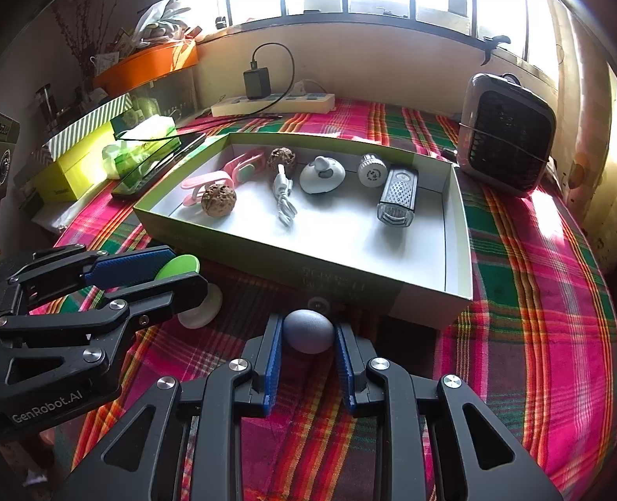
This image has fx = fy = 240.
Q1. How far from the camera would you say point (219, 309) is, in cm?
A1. 13.3

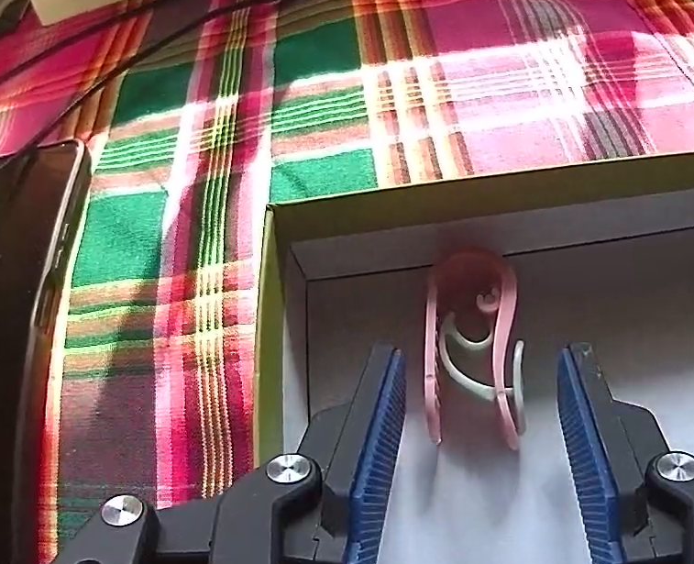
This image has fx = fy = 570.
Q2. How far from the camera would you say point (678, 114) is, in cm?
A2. 16.9

